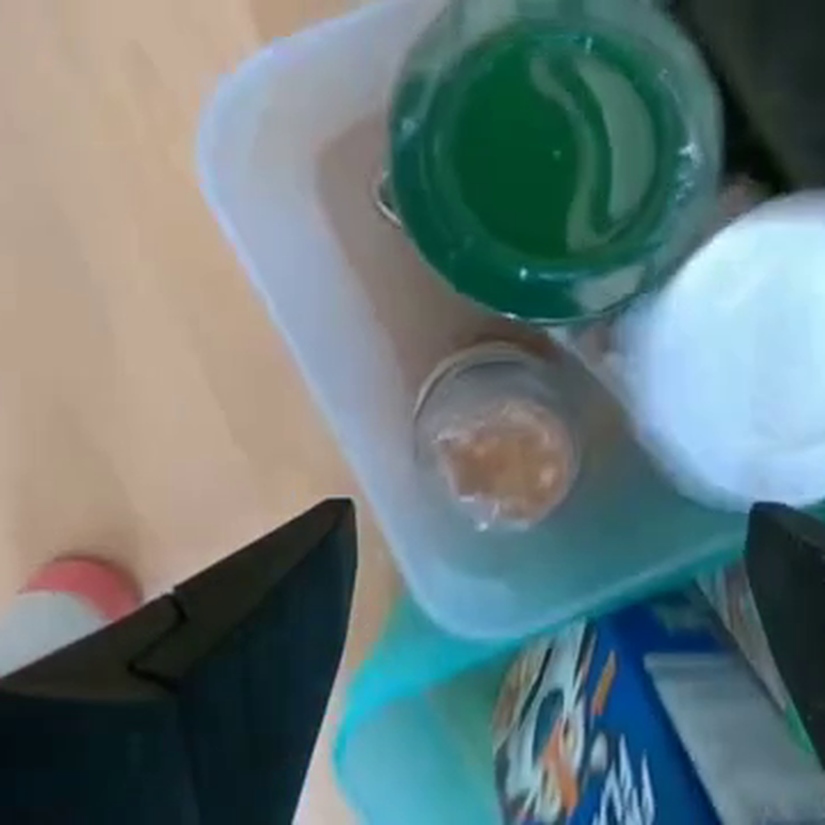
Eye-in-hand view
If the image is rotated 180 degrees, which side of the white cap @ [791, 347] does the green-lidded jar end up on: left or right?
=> Right.
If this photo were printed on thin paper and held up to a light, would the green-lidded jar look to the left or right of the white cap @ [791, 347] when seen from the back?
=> Right.
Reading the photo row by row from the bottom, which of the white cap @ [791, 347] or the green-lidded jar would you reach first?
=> The white cap.
